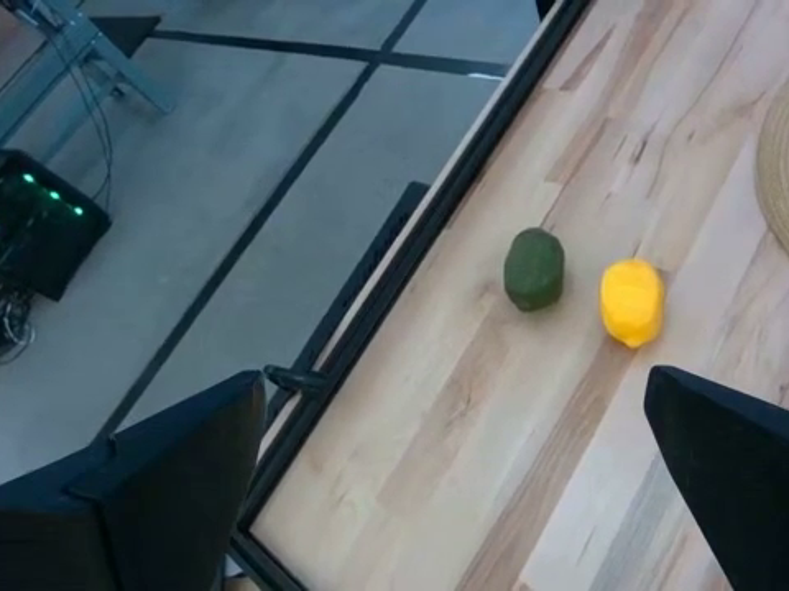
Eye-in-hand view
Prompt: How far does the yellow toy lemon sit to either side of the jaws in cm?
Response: 16 cm to the right

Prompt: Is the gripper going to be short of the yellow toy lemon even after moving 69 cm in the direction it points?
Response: No

